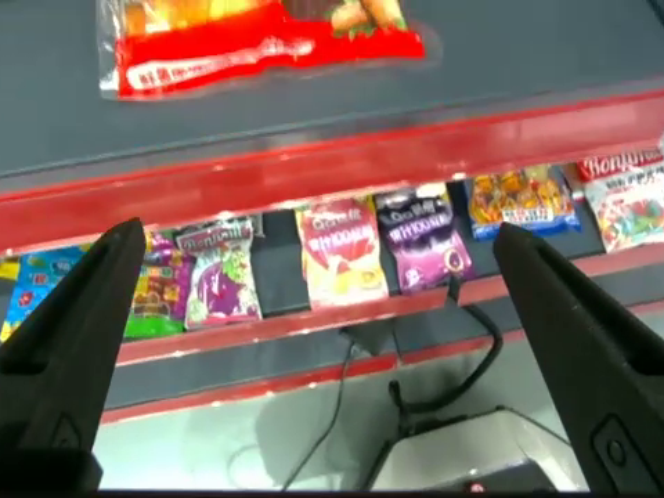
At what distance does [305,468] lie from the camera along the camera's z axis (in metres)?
0.978

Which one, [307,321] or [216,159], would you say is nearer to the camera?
[216,159]

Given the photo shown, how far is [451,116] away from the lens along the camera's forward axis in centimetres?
26.6

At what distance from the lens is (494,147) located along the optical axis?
0.282m

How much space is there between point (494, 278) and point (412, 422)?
0.489 metres

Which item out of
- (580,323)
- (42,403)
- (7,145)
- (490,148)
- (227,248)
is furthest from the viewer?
(227,248)

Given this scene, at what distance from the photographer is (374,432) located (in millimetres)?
1013

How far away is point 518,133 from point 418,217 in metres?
0.405

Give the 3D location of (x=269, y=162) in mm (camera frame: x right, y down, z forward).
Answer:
(-35, -47, 250)

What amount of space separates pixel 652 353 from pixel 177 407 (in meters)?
1.014

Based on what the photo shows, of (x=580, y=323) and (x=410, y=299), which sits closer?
(x=580, y=323)

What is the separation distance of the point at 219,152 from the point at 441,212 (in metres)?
0.500

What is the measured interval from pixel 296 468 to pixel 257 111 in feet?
3.004

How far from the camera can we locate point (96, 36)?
26.9 cm

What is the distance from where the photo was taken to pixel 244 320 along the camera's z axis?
614 mm

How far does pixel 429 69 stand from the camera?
27.4cm

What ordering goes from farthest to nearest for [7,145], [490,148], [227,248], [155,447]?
[155,447] → [227,248] → [490,148] → [7,145]

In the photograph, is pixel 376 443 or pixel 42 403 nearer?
pixel 42 403

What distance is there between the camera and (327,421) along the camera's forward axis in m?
1.007

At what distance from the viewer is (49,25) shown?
27.0 cm

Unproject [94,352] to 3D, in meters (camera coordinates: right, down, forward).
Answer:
(-0.049, 0.021, 0.088)

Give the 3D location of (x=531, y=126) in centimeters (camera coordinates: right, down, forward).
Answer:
(11.7, -7.2, 27.9)

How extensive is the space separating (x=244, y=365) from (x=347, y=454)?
303 millimetres
